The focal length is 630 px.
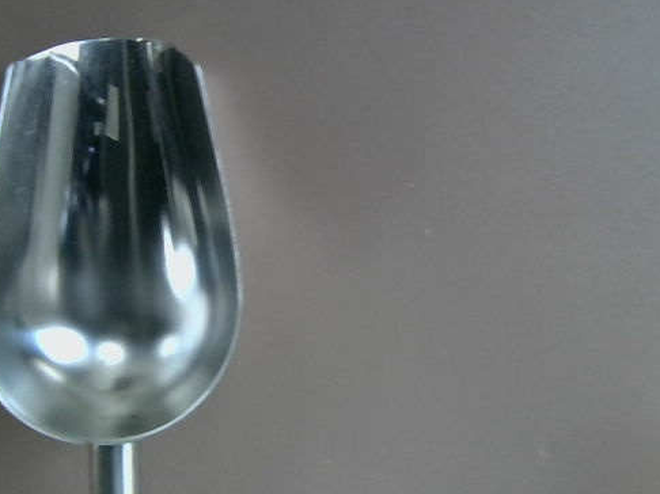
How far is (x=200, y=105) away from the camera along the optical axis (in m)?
0.232

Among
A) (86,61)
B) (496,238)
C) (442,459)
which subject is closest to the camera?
(86,61)

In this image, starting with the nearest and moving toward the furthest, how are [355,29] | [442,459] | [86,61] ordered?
[86,61], [355,29], [442,459]

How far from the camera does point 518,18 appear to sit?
242 millimetres

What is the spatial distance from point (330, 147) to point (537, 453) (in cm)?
16.3

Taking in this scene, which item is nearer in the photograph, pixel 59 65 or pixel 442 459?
pixel 59 65

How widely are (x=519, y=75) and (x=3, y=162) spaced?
7.77 inches

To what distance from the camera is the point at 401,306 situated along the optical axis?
265 mm

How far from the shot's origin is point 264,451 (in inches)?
10.91

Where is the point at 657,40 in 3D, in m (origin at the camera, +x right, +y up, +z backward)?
(0.126, 0.080, -0.247)

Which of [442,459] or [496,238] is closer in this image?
[496,238]

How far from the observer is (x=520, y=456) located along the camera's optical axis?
0.285 m

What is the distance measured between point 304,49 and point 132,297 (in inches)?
4.48

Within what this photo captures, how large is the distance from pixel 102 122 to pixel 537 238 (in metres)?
0.176

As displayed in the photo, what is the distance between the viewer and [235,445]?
0.904 feet

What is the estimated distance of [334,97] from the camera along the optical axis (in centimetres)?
24.5

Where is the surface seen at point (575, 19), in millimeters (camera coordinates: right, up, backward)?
(94, 87, -243)

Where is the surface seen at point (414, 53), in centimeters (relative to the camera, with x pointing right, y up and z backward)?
(3.3, 7.5, -24.3)

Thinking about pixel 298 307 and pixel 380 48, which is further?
pixel 298 307

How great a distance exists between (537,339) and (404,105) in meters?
0.115

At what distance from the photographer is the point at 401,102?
0.809 ft

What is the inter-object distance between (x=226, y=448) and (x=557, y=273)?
0.160 metres

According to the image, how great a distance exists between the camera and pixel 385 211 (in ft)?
0.840
